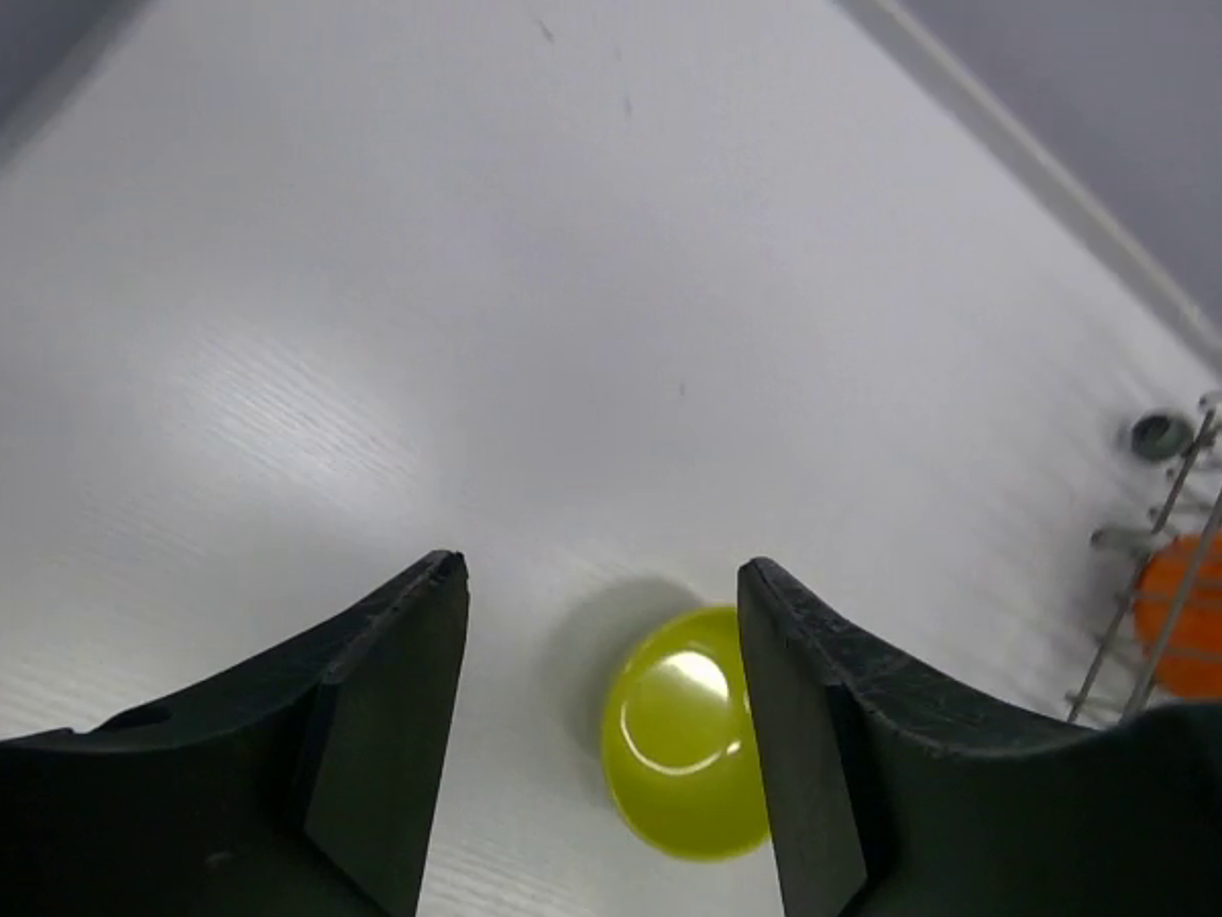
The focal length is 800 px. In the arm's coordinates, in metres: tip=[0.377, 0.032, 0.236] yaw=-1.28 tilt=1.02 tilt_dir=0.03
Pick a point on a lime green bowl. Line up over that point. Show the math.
Lime green bowl: pixel (681, 765)
Where the gripper would land: (431, 554)
Offset right in the picture: about 0.118 m
Offset up in the picture: about -0.103 m
Picture right, in the arm's axes = (cos(yaw), sin(yaw)) = (cos(-1.28), sin(-1.28)) = (0.287, -0.958)
Picture up, in the arm's axes = (-sin(yaw), cos(yaw)) = (0.958, 0.287)
Move = offset right * picture right + offset up * picture up = 0.118 * (0.287, -0.958) + (-0.103) * (0.958, 0.287) = (-0.065, -0.143) m
Goal = tip + move = (0.377, 0.032) + (-0.065, -0.143) = (0.312, -0.111) m
Distance to move = sqrt((-0.065)^2 + (-0.143)^2) = 0.157 m
Lined up to begin with (within 0.02 m)? 0.157 >= 0.02, so no
